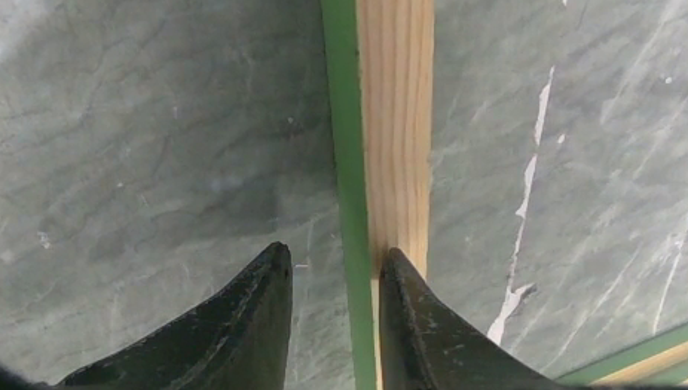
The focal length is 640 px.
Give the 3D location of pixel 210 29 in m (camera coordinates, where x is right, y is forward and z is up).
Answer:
(-0.025, 0.123, 0.032)

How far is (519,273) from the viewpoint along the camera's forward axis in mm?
210

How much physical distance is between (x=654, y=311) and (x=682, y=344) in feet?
0.145

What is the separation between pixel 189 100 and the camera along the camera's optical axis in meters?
0.130

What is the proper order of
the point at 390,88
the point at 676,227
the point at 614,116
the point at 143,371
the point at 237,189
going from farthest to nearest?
the point at 676,227
the point at 614,116
the point at 237,189
the point at 390,88
the point at 143,371

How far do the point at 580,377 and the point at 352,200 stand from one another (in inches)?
6.88

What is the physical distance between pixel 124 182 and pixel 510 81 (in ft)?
0.309

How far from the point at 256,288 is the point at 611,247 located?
15.5 centimetres

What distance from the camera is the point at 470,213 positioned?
18.3 cm

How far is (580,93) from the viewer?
0.558 ft

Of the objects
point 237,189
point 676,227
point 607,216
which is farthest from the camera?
point 676,227

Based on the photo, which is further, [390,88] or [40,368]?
[40,368]

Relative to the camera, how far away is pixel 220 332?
0.093 metres

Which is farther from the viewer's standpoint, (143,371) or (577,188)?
(577,188)

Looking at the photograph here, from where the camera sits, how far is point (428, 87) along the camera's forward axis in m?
0.132

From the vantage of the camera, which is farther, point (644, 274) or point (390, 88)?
point (644, 274)

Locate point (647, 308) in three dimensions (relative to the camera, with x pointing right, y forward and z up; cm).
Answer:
(12.5, 26.1, -4.7)

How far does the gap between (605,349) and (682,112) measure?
0.389 feet

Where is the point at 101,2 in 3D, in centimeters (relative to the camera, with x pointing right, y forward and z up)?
(-4.2, 11.2, 3.4)

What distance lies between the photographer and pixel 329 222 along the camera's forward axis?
16.5cm

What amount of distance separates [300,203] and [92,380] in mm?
88

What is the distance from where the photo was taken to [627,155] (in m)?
0.195

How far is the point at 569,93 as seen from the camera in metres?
0.169
